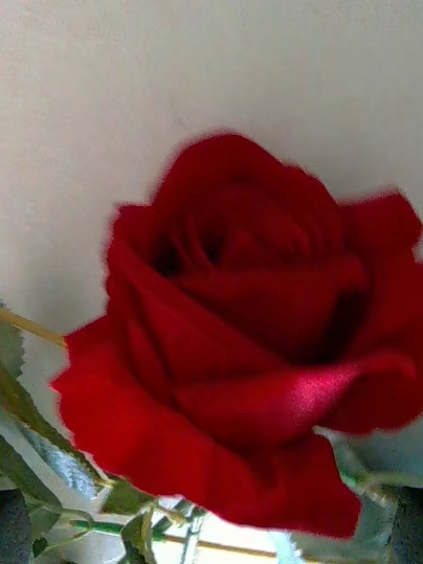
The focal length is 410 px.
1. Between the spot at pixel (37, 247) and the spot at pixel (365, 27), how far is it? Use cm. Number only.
11.6
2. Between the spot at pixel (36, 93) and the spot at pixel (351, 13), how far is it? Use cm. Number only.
8.7
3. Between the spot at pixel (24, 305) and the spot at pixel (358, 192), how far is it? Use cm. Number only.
12.1
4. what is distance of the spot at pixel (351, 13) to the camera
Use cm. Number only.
10.2
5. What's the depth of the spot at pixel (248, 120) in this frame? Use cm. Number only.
11.5
